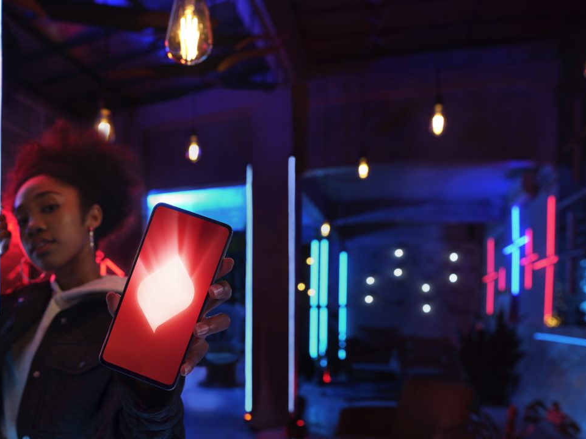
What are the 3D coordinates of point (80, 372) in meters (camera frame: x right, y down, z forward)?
(-0.49, 0.35, 1.29)

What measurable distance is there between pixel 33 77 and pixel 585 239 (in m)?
5.43

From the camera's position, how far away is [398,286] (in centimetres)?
1214

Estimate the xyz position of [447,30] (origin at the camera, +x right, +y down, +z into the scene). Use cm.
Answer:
(148, -186, 614)

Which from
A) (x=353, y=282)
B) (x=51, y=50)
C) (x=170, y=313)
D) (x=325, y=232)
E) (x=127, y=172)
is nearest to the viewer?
(x=170, y=313)

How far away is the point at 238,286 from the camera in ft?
30.9

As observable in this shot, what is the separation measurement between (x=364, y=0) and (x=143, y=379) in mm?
4836

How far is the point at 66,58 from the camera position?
5595mm

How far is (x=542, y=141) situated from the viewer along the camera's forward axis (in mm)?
6510

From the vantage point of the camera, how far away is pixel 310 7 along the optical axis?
5319 mm

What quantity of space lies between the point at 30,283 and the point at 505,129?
5913mm

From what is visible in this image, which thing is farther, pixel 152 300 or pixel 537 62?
pixel 537 62

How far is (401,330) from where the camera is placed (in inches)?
475

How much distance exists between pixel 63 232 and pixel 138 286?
52cm

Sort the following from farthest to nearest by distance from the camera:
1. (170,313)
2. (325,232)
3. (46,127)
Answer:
(325,232) > (46,127) > (170,313)

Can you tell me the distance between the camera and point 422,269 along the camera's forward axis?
1218 cm

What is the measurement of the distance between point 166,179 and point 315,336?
4.56m

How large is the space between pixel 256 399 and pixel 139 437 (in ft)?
16.5

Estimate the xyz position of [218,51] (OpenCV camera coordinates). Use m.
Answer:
(-0.73, -1.63, 5.65)

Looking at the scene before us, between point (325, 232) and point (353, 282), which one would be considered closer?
point (325, 232)

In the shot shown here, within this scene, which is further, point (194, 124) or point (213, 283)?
point (194, 124)

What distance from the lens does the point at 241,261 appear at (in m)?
8.89

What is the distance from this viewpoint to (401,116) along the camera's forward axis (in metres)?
6.70
